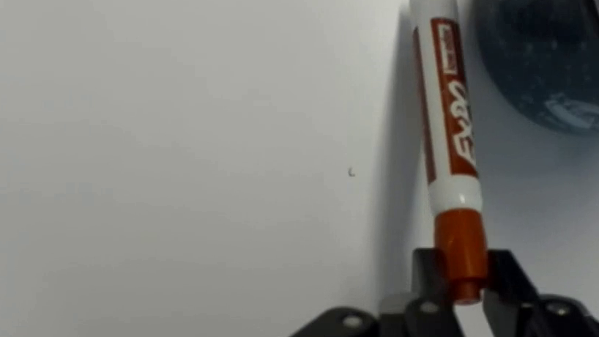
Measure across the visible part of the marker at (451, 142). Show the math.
Real size: about 1.5 cm
Endpoints: (423, 146), (472, 140)
Apparent size = sqrt((472 - 423)^2 + (146 - 140)^2) = 49 px
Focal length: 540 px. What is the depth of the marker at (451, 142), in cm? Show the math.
Depth = focal length * real size / apparent size = 540 * 1.5 / 49 = 16.5 cm
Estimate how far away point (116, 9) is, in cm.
20.1
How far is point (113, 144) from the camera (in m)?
0.205
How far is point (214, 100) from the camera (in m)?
0.208
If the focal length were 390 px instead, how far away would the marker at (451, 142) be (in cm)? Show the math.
Depth = focal length * real size / apparent size = 390 * 1.5 / 49 = 11.9 cm
